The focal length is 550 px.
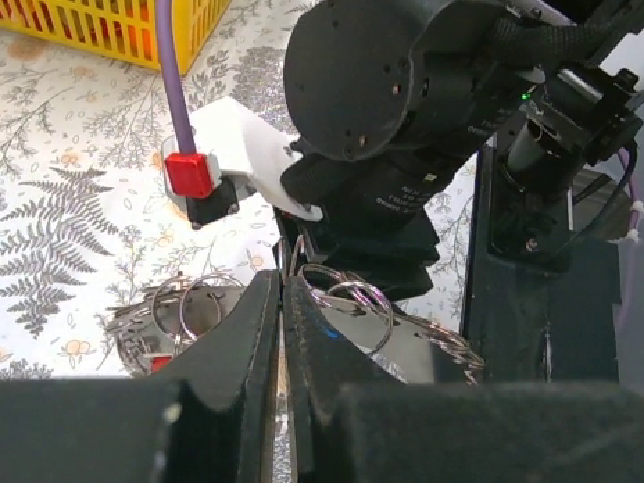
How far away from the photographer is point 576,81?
40.9 centimetres

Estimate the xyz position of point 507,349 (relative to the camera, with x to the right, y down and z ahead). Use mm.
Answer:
(142, 82, 432)

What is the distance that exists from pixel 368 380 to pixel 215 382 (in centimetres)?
2.2

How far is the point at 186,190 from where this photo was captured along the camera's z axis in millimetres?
239

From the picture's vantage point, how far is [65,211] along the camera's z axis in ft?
1.43

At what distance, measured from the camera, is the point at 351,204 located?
0.28 metres

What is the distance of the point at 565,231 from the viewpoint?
499mm

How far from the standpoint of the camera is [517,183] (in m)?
0.51

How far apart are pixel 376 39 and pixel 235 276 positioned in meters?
0.28

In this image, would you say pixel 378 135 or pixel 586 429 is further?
pixel 378 135

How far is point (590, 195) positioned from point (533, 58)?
371mm

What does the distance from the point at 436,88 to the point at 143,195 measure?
0.33 meters

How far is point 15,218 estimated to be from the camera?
0.42 m

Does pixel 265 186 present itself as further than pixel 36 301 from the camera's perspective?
No

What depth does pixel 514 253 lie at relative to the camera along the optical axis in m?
0.48

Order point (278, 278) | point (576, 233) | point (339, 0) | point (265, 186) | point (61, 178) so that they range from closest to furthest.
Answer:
point (278, 278), point (339, 0), point (265, 186), point (61, 178), point (576, 233)

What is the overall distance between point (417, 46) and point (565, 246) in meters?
0.37

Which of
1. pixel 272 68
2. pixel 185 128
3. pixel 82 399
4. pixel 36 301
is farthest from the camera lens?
pixel 272 68

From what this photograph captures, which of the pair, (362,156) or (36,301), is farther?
(36,301)

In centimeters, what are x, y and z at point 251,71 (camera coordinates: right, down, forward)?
(-7.4, -17.9, 56.2)

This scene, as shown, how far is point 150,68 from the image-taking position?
0.53 metres

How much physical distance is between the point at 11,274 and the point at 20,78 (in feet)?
0.73

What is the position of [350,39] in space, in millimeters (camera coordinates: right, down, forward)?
(9, -67, 180)
